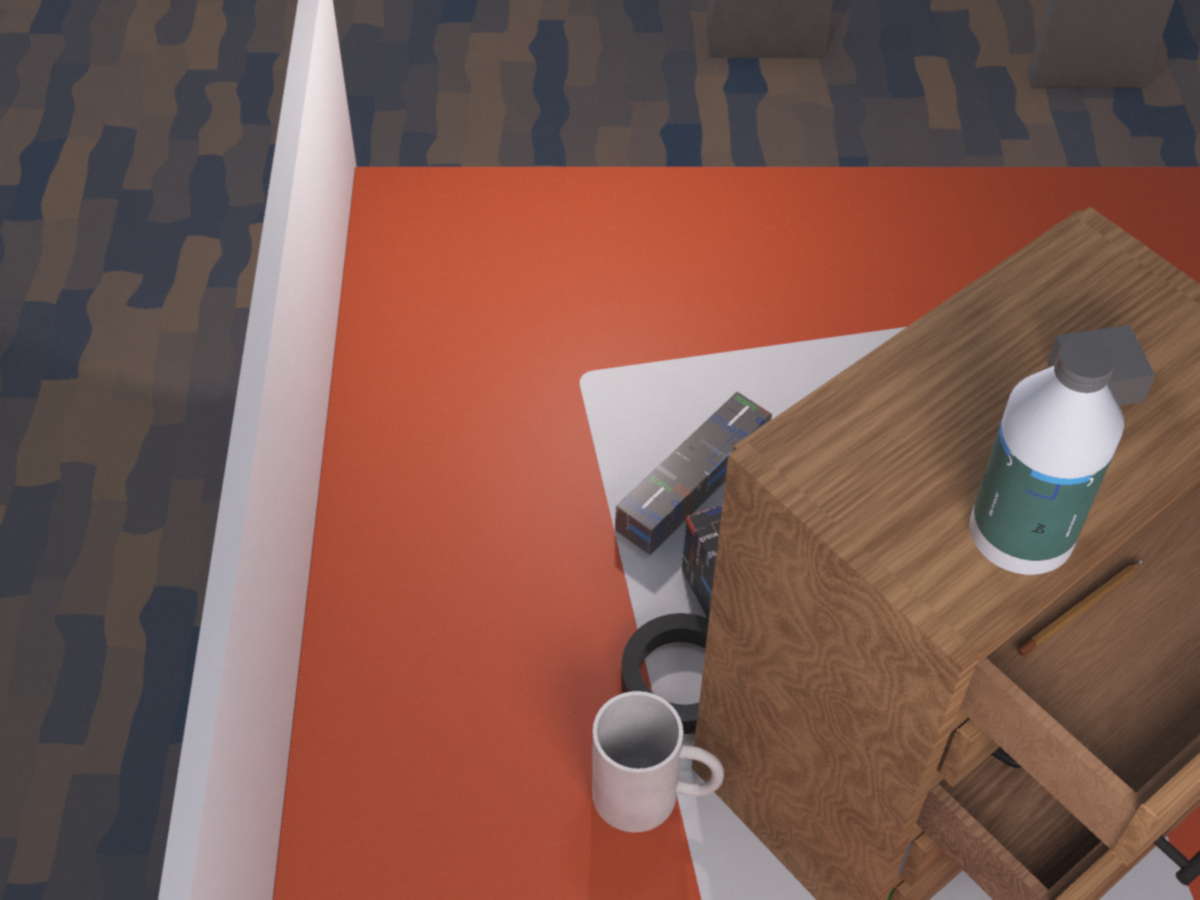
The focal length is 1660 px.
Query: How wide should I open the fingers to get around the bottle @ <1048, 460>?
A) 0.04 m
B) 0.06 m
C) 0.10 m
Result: B
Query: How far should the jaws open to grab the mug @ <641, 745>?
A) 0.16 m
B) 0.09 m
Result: B
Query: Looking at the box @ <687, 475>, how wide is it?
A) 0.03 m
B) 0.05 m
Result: B
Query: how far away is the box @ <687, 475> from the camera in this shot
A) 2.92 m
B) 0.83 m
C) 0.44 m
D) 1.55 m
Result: D
